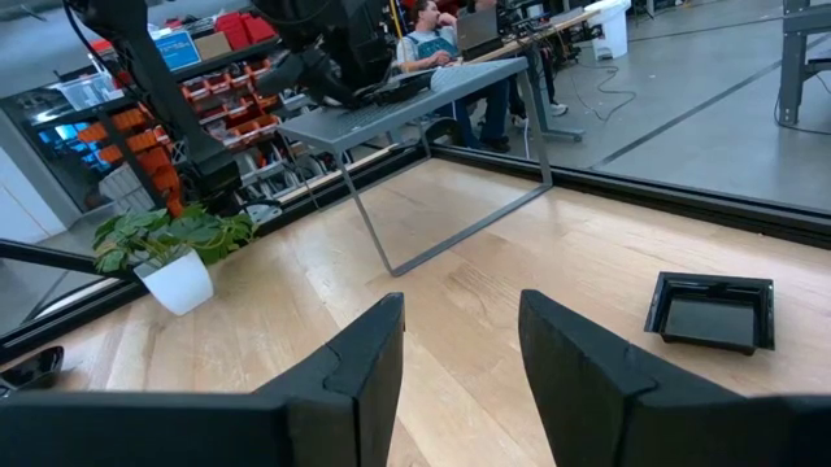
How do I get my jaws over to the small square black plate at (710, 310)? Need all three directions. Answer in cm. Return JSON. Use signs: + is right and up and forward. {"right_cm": 17.7, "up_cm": -8.3, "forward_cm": 13.8}
